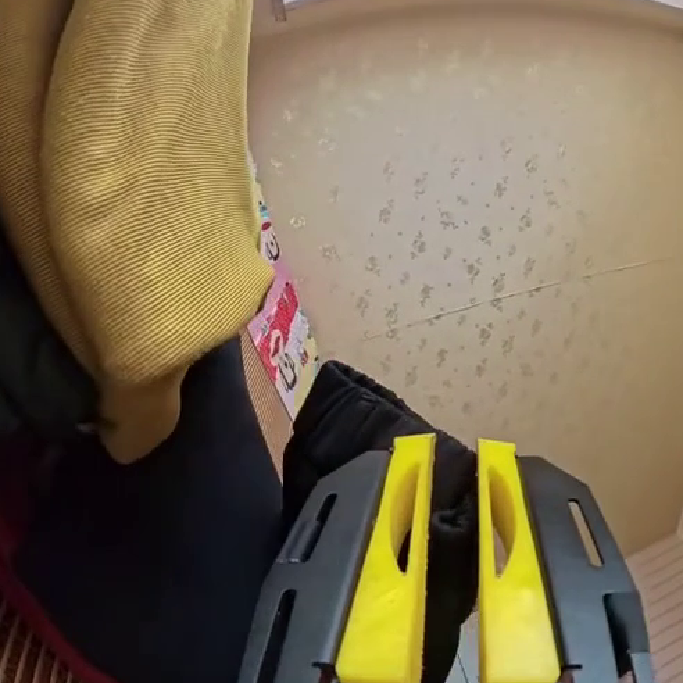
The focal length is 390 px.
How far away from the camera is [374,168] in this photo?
1953mm

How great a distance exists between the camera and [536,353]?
2.243m

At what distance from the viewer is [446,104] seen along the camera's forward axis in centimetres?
185.1

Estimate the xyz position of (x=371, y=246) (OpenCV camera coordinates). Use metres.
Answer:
(0.138, -0.496, 2.067)

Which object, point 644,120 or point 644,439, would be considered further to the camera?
point 644,439

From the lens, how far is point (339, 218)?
79.73 inches

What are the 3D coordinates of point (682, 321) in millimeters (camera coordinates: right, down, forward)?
(2419, -307, 2156)

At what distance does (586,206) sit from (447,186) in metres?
0.843

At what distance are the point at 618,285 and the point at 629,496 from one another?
2012mm

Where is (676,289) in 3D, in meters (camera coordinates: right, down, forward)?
(2.264, -0.523, 2.090)

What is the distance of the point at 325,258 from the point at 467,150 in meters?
0.921

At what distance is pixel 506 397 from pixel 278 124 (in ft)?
6.723

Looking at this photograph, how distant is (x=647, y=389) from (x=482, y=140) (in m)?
2.144

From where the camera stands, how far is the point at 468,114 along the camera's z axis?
1.858 m

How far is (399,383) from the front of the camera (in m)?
2.275

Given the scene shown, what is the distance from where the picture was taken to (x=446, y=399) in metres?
2.331

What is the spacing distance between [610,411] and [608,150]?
1833 millimetres

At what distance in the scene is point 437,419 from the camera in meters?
2.317

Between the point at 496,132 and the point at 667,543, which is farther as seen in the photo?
the point at 667,543

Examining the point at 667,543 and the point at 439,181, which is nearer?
the point at 439,181

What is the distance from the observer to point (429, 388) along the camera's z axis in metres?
2.303
